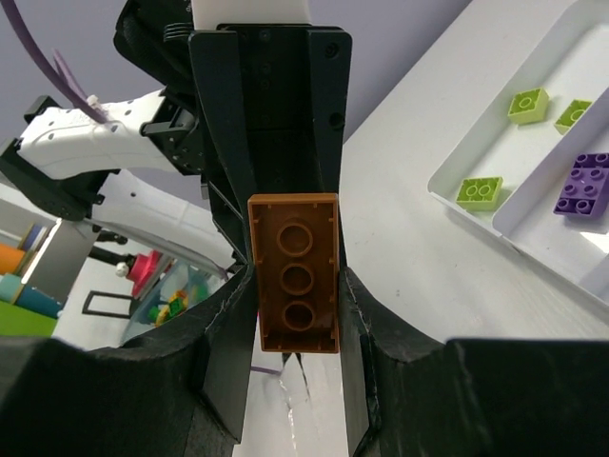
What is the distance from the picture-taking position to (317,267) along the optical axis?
0.140m

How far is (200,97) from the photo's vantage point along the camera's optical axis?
0.168 meters

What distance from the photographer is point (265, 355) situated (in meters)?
0.643

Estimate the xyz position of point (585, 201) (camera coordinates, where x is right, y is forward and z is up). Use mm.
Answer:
(236, 319, 22)

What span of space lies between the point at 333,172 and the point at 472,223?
30.7 centimetres

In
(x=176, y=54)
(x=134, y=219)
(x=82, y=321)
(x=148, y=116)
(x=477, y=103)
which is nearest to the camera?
(x=176, y=54)

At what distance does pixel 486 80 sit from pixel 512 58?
4.0cm

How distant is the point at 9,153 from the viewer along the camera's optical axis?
383 millimetres

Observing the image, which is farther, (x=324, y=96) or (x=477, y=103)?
(x=477, y=103)

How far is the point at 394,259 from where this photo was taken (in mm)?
507

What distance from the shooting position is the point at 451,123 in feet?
1.780

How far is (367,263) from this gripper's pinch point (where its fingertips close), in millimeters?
408

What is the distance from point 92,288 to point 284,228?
2.706 m

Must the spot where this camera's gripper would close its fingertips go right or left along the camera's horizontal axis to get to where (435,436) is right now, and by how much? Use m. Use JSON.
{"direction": "right", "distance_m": 0.019}

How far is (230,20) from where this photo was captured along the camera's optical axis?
0.175m

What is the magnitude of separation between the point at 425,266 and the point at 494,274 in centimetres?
8.9

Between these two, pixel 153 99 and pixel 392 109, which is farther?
pixel 392 109

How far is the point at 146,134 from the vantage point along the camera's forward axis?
31.9cm

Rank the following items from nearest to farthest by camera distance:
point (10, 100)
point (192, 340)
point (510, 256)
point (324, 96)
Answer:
point (192, 340)
point (324, 96)
point (510, 256)
point (10, 100)

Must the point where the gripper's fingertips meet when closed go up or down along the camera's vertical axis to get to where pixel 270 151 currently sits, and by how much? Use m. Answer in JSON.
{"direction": "up", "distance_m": 0.059}

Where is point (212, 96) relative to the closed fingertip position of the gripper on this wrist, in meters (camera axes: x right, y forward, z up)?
(-0.040, 0.020, 0.077)

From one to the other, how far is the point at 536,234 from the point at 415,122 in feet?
1.019

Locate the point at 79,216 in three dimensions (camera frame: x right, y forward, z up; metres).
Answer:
(-0.289, 0.461, 0.012)

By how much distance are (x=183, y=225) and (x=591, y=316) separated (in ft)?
1.503

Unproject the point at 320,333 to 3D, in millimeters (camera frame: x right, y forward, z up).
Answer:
(3, 149, -43)

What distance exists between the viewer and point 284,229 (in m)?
0.136

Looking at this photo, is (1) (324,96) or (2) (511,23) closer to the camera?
(1) (324,96)
